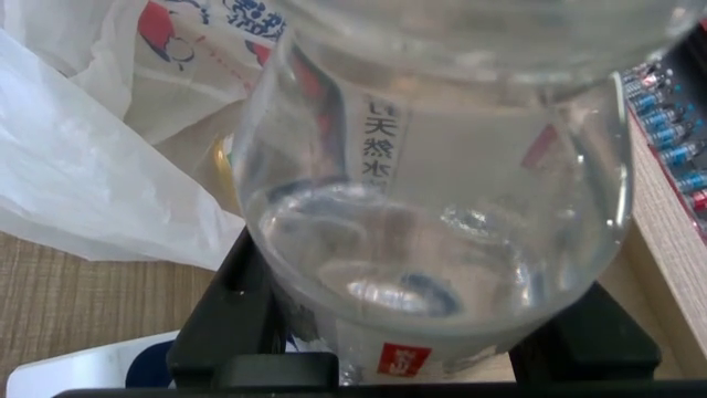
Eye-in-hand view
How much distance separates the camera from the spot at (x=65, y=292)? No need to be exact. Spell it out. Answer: Sixteen centimetres
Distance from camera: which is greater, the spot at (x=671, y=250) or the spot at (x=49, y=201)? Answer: The spot at (x=671, y=250)
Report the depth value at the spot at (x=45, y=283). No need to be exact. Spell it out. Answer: Sixteen centimetres
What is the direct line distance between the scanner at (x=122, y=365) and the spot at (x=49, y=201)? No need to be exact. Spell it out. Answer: Six centimetres
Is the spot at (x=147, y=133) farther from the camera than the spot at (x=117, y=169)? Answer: Yep
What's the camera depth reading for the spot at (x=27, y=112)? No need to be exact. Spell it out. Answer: Ten centimetres
